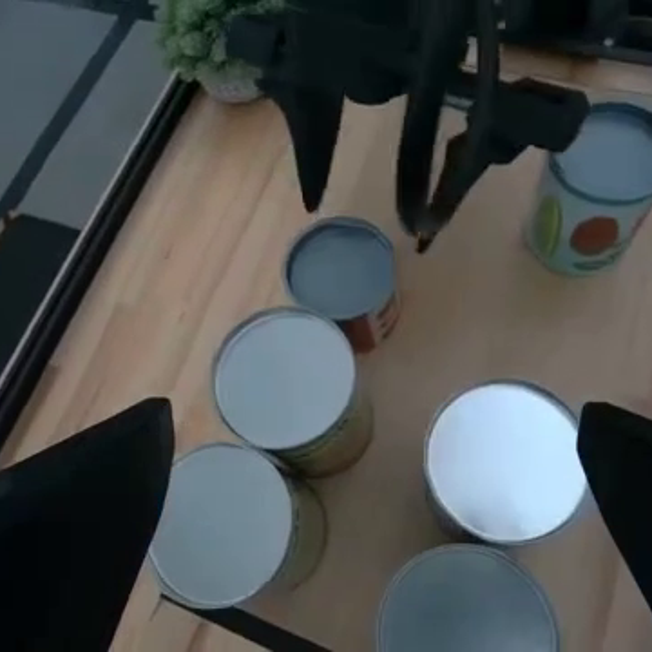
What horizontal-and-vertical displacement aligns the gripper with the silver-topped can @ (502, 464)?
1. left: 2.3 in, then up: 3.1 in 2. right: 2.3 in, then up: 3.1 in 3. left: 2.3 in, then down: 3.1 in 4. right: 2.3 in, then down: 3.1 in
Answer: 4. right: 2.3 in, then down: 3.1 in
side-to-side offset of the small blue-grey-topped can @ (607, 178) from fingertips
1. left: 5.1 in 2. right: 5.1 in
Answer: 2. right: 5.1 in
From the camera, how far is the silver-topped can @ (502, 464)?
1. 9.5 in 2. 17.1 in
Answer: 1. 9.5 in
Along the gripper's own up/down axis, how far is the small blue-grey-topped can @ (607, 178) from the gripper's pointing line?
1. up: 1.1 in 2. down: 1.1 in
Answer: 1. up: 1.1 in
